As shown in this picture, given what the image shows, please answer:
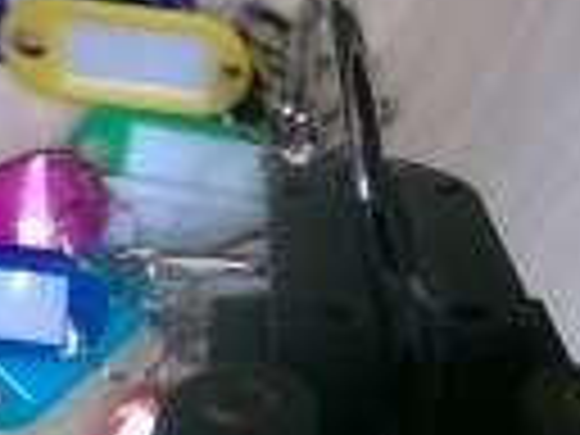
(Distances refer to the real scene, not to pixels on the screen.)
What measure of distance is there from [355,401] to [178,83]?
0.12m

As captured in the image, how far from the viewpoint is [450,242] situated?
0.10 meters

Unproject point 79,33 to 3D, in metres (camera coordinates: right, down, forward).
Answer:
(-0.040, -0.035, 0.187)

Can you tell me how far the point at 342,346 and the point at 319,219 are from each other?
2.9cm

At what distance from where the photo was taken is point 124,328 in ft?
0.66

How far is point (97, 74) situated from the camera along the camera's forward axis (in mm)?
190

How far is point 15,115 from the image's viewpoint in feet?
0.64

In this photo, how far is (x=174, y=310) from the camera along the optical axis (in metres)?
0.20

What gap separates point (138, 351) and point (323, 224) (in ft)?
0.36

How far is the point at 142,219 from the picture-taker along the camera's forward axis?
199 mm

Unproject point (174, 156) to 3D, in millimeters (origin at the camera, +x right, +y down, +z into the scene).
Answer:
(-23, -12, 198)

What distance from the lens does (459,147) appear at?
0.21 m

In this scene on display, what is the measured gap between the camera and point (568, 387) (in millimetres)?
75

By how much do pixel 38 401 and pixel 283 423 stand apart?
0.459ft

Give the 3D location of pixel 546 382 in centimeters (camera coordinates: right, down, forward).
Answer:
(1.9, 1.3, 7.6)

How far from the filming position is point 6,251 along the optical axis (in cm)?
19.0

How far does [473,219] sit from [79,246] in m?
0.11
